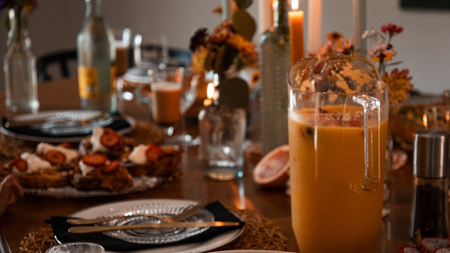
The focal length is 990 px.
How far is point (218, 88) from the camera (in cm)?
172.9
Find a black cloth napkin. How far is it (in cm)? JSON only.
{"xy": [131, 246], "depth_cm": 132.4}
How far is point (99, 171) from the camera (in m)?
1.612
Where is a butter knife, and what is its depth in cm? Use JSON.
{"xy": [149, 226], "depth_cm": 138.8}
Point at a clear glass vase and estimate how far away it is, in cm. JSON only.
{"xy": [275, 81], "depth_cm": 175.2}
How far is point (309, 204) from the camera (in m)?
1.306
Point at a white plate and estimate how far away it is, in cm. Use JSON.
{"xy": [161, 249], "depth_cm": 133.7}
